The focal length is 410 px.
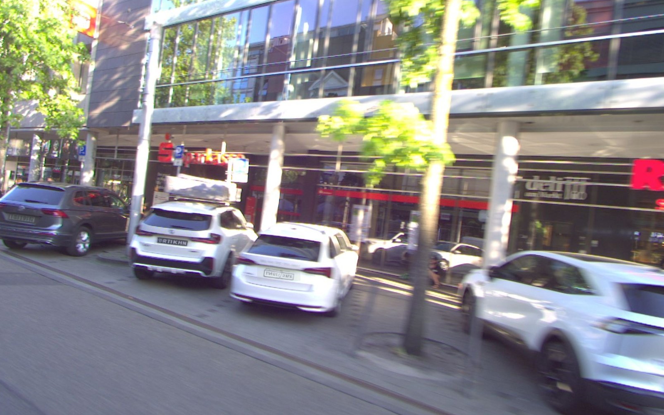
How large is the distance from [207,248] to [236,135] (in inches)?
288

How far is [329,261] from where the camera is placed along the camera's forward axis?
651cm

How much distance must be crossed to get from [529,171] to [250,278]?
8714mm

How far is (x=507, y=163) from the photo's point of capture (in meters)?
8.89

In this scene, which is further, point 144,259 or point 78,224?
point 78,224

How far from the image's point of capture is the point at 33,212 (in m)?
8.89

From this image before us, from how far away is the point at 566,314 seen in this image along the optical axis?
4.42 m

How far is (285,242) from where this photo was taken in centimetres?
649

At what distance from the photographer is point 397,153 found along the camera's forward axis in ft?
19.4

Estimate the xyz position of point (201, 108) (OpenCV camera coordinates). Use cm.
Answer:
(-430, -312, 1341)

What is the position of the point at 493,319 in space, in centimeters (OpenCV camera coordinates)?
(236, 158, 604)

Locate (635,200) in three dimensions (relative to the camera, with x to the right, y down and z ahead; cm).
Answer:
(737, -16, 1023)

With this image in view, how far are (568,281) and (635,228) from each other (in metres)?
7.30

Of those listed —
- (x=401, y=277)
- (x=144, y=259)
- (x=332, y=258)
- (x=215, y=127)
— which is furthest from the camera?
(x=215, y=127)

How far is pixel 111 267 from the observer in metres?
8.96

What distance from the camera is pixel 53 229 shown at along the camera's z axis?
888cm

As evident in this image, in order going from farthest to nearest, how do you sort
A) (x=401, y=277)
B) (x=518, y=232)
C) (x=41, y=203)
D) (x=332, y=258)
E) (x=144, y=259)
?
1. (x=401, y=277)
2. (x=518, y=232)
3. (x=41, y=203)
4. (x=144, y=259)
5. (x=332, y=258)

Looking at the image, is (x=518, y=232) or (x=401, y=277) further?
(x=401, y=277)

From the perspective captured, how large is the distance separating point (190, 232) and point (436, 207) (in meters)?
4.42

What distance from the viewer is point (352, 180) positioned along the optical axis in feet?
56.5

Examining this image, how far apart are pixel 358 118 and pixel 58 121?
1318 cm

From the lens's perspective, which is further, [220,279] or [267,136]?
[267,136]

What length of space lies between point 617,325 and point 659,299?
43 centimetres
